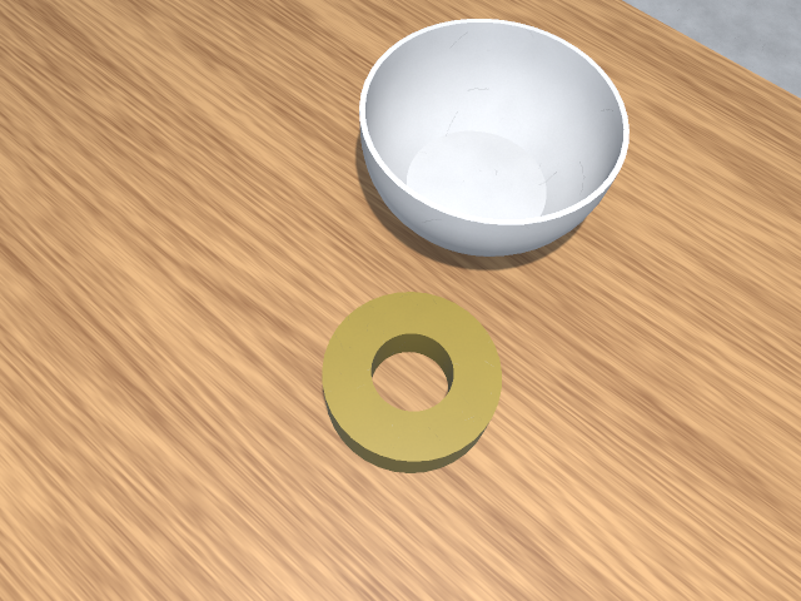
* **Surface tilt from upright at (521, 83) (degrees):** 20
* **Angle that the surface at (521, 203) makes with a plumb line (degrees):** 90
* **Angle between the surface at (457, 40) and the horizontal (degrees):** 87
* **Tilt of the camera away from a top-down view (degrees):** 27
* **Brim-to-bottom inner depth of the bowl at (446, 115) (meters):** 0.049
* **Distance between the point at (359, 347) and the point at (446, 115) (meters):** 0.136
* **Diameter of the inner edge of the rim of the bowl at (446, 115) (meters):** 0.107
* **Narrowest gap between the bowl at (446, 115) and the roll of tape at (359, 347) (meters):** 0.021
